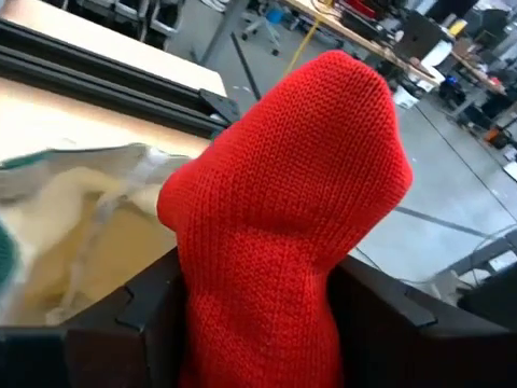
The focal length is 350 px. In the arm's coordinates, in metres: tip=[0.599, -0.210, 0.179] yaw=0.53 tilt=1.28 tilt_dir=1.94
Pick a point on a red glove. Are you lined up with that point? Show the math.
Red glove: at (275, 203)
Spot straight below the gripper: (249, 255)
Gap right in the picture: about -0.014 m (measured parallel to the ground, though from here the point appears right of the landing spot)
Gap up in the picture: about -0.015 m (measured parallel to the ground, though from here the point appears above the landing spot)
Picture right, in the arm's axes = (cos(yaw), sin(yaw)) = (cos(0.53), sin(0.53)) = (0.863, 0.506)
Picture up, in the arm's axes = (-sin(yaw), cos(yaw)) = (-0.506, 0.863)
Move = gap right * picture right + gap up * picture up = -0.014 * (0.863, 0.506) + (-0.015) * (-0.506, 0.863) = (-0.004, -0.020) m
Goal = tip + move = (0.599, -0.210) + (-0.004, -0.020) = (0.595, -0.230) m
Length of the move = sqrt((-0.004)^2 + (-0.020)^2) = 0.02040 m
Lined up (within 0.02 m)? 0.02040 >= 0.02, so no
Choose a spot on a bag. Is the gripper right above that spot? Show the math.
Bag: at (50, 197)
Spot straight below the gripper: (249, 255)
Gap right in the picture: about -0.064 m
Gap up in the picture: about 0.024 m
Picture right, in the arm's axes = (cos(yaw), sin(yaw)) = (cos(0.53), sin(0.53)) = (0.863, 0.506)
Picture up, in the arm's axes = (-sin(yaw), cos(yaw)) = (-0.506, 0.863)
Move = gap right * picture right + gap up * picture up = -0.064 * (0.863, 0.506) + 0.024 * (-0.506, 0.863) = (-0.067, -0.012) m
Goal = tip + move = (0.599, -0.210) + (-0.067, -0.012) = (0.532, -0.222) m
Length of the move = sqrt((-0.067)^2 + (-0.012)^2) = 0.068 m
Lined up (within 0.02 m)? 0.068 >= 0.02, so no
